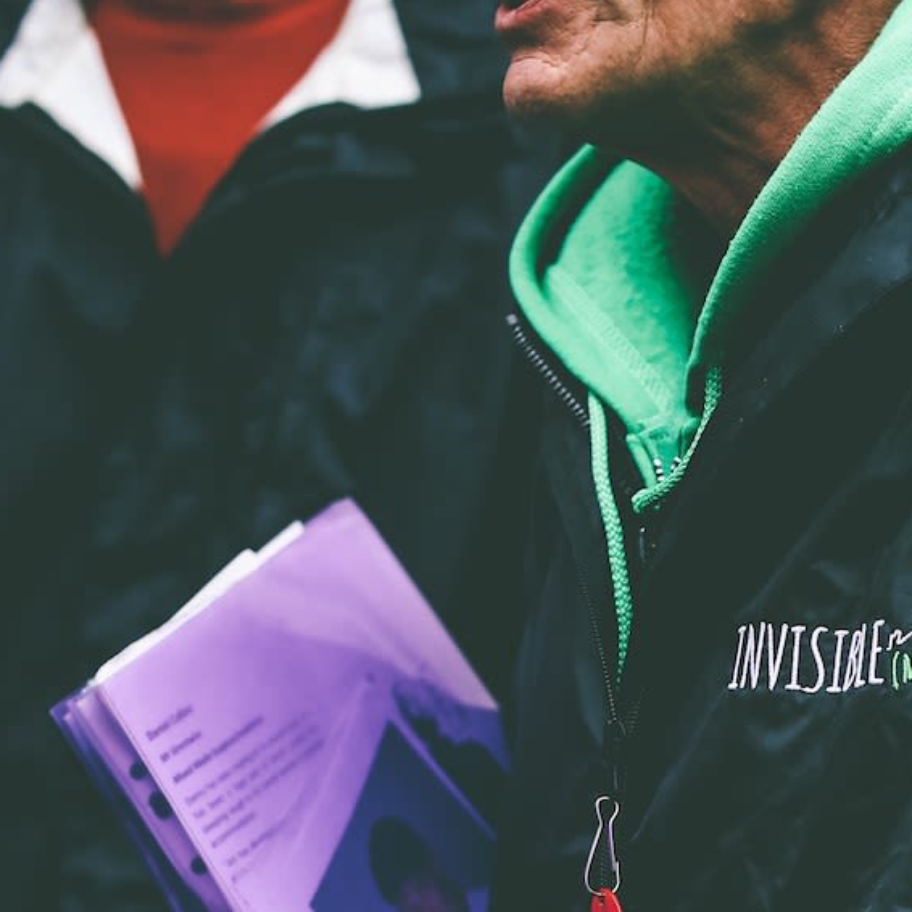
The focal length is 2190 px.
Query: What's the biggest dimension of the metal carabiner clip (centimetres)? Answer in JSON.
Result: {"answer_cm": 4}
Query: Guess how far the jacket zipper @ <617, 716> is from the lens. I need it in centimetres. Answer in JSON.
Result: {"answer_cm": 81}
